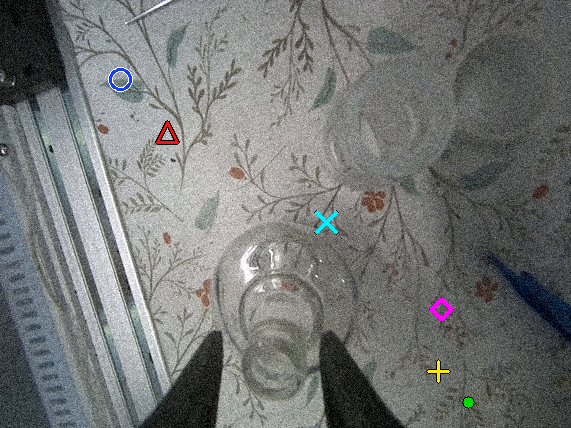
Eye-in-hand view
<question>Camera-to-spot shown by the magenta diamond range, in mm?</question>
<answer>165</answer>
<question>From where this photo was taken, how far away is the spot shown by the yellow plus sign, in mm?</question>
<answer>171</answer>
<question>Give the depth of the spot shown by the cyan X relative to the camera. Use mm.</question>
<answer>164</answer>
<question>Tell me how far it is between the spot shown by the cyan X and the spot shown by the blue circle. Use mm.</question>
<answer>174</answer>
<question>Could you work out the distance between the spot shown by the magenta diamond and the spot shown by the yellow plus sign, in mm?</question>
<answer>42</answer>
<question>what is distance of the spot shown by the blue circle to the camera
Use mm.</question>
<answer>162</answer>
